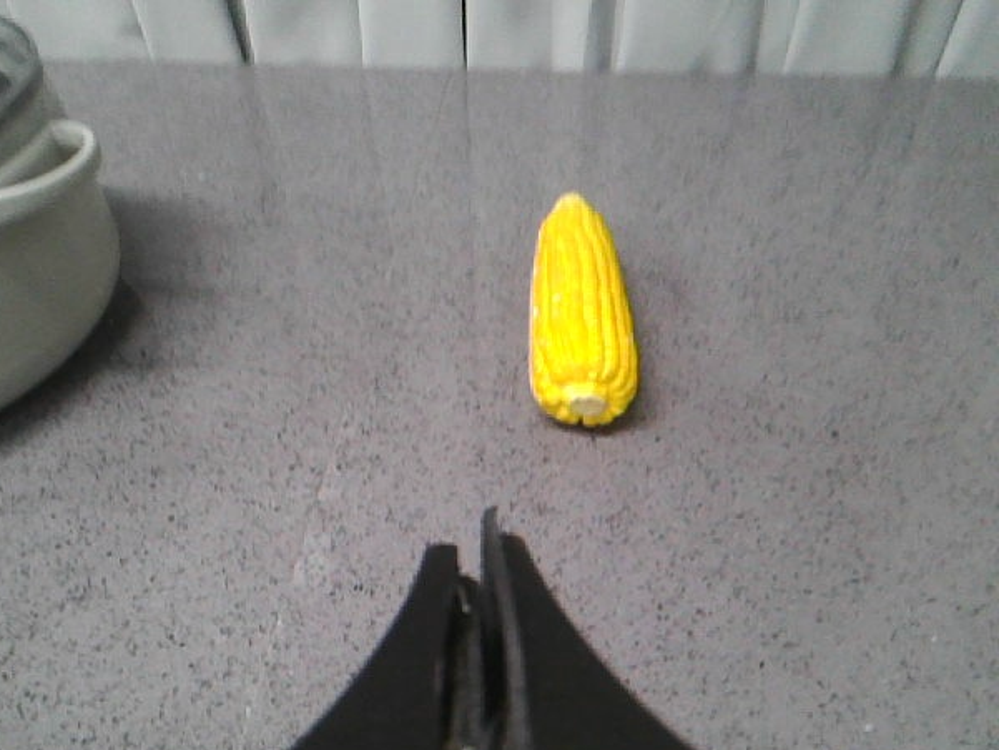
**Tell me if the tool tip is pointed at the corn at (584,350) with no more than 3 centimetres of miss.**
no

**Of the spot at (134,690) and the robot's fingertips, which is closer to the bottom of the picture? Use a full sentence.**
The spot at (134,690) is nearer the bottom of the picture than the robot's fingertips.

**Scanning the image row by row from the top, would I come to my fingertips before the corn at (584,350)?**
No.

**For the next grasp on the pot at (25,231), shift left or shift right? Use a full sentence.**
With respect to the fingers, the pot at (25,231) is located on the left.

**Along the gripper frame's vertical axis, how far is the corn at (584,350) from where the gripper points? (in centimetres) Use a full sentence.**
The up/down move of the end effector in its own frame that lines it up with the corn at (584,350) is 4.9 centimetres down.

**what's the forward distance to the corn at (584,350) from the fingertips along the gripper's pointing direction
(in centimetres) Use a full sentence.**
Along where the gripper points, the separation between its tips and the corn at (584,350) is 26.2 centimetres.

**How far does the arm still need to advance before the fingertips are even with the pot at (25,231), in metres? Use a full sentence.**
Depth-wise, along the approach, the pot at (25,231) lies in front of the fingers by 0.267 metres.

